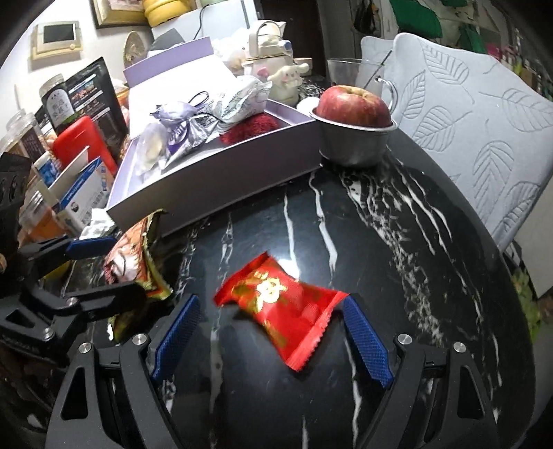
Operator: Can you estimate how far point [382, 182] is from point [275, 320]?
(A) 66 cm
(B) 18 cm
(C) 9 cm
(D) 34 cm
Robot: (B)
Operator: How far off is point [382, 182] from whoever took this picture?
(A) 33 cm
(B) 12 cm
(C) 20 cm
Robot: (C)
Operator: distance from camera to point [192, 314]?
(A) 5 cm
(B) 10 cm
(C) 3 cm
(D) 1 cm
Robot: (B)
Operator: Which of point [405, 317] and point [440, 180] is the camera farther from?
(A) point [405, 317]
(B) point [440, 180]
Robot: (B)
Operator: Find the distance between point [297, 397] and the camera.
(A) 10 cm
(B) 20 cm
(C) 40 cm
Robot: (A)
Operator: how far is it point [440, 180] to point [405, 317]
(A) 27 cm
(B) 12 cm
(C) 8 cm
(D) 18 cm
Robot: (D)
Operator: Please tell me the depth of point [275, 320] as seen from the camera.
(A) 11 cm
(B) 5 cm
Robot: (A)
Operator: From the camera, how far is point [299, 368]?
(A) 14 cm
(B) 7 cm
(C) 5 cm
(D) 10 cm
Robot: (D)
